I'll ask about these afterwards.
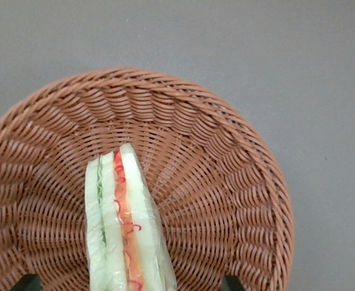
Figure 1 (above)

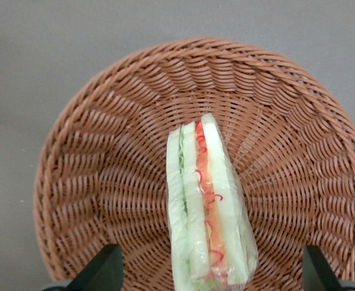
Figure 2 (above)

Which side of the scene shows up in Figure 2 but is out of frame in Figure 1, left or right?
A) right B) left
B
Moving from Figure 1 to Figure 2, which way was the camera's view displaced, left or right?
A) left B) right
A
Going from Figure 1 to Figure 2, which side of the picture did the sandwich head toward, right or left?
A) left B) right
B
